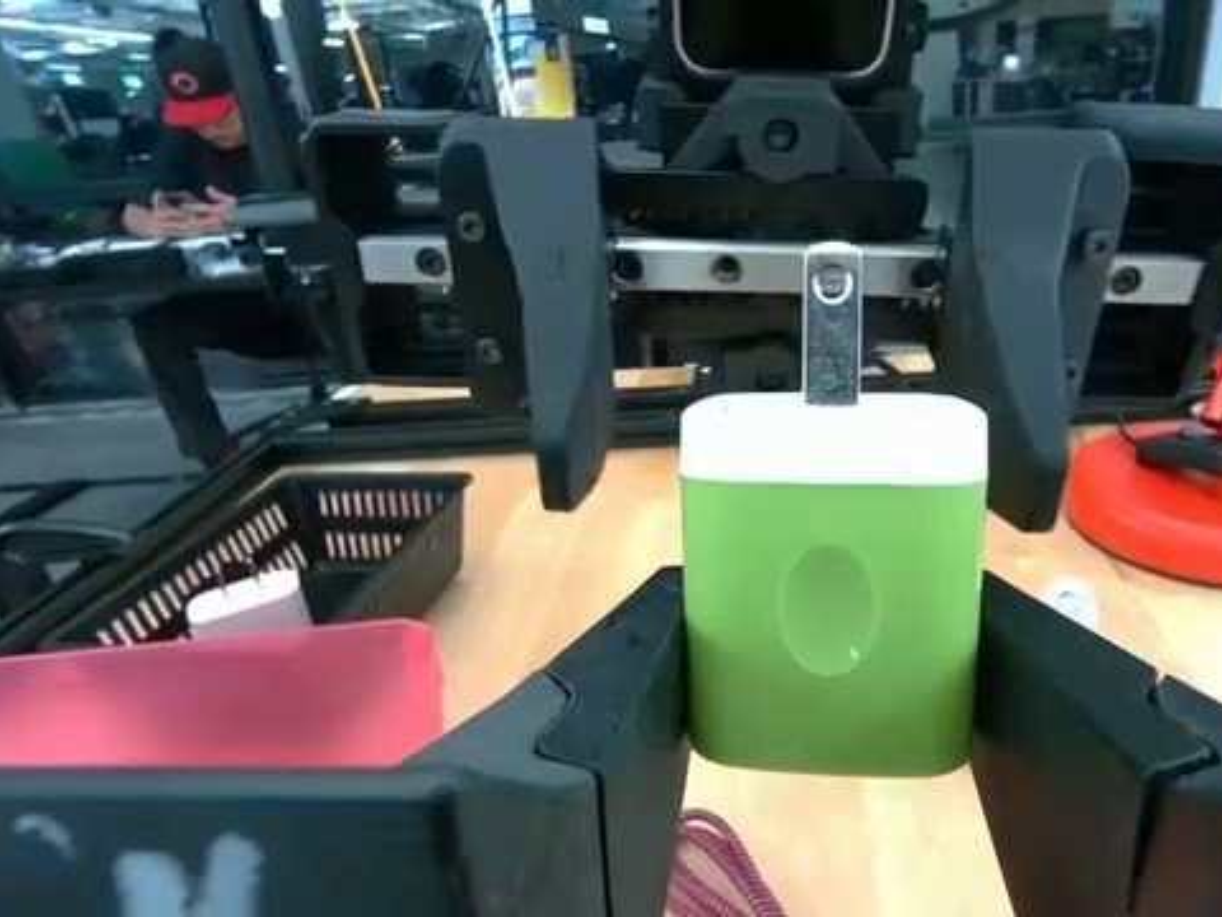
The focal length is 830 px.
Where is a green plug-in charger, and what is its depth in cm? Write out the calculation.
Position in the image: (833, 482)
Edge pixels: (684, 539), (981, 551)
Span in pixels = √((981 − 684)² + (551 − 539)²) = 297 px
Actual span ≈ 3.1 cm
Distance = focal length × actual span ÷ span in pixels = 830 × 3.1 ÷ 297 = 8.7 cm
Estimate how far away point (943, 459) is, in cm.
8.4
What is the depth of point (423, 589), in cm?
40.6
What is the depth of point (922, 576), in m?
0.084
